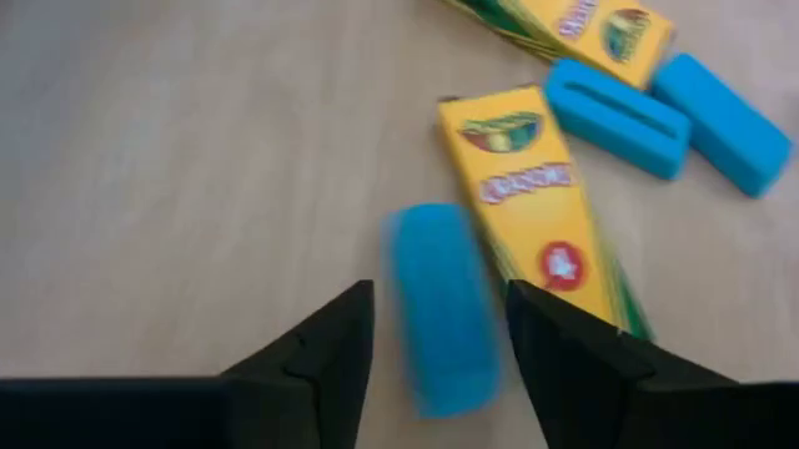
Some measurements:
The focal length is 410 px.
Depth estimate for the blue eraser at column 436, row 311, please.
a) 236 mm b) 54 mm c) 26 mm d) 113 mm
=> d
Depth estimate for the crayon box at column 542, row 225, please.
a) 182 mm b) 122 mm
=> b
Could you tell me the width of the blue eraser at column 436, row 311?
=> 26 mm
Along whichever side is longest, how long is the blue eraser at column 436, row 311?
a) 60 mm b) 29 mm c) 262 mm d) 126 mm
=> a
